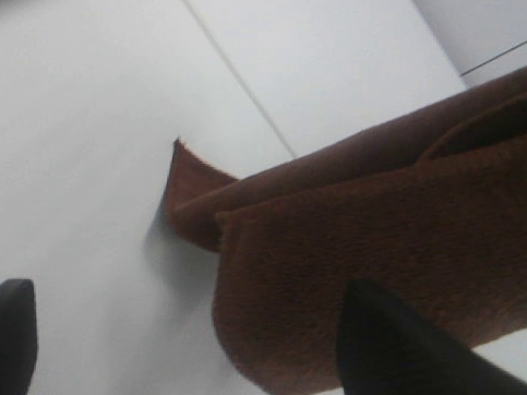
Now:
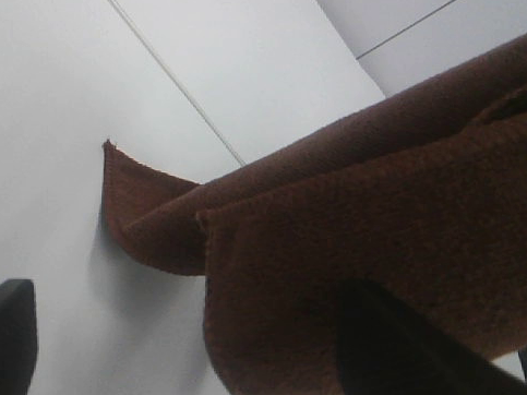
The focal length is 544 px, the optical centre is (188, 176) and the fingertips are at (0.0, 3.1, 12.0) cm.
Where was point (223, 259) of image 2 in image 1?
[230, 253]
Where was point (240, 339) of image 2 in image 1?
[239, 318]
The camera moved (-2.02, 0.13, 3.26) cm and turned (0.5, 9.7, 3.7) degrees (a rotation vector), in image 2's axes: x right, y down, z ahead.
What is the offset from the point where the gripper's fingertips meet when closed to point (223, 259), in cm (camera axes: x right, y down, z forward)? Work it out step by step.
Match in image 1: (230, 253)
Lens distortion: small
Without the rotation = (230, 253) rotated by (-0.5, -9.7, -3.7) degrees = (143, 258)
Parallax in x = 143 - 223 = -80 px
Pixels from centre = 143 - 188 = -45 px
Depth = (focal length * move right - pixels from centre * move ahead) / parallax = (544 * (-2.02) - (-45) * 3.26) / (-80) = (-1098.88 - (-146.7)) / (-80) = -952.18 / (-80) = 11.9 cm
Right of the camera = (x - centre x) * depth / focal length = (223 - 188) * 11.9 / 544 = 0.8 cm
Down from the camera = (y - centre y) * depth / focal length = (259 - 176) * 11.9 / 544 = 1.8 cm
Offset = (right, down, depth) - fingertips = (0.8, 1.8, 11.9) - (0.0, 3.1, 12.0) = (0.8, -1.3, -0.1) cm
If I closed now, would that point be between the fingertips? maybe
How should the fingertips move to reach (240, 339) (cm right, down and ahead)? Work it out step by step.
Match in image 1: (239, 318)
Lens distortion: small
Without the rotation = (239, 318) rotated by (-0.5, -9.7, -3.7) degrees = (156, 322)
Parallax in x = 156 - 240 = -84 px
Pixels from centre = 156 - 188 = -32 px
Depth = (focal length * move right - pixels from centre * move ahead) / parallax = (544 * (-2.02) - (-32) * 3.26) / (-84) = (-1098.88 - (-104.32)) / (-84) = -994.56 / (-84) = 11.8 cm
Right of the camera = (x - centre x) * depth / focal length = (240 - 188) * 11.8 / 544 = 1.1 cm
Down from the camera = (y - centre y) * depth / focal length = (339 - 176) * 11.8 / 544 = 3.5 cm
Offset = (right, down, depth) - fingertips = (1.1, 3.5, 11.8) - (0.0, 3.1, 12.0) = (1.1, 0.4, -0.2) cm
If I closed now, would that point be between the fingertips? yes
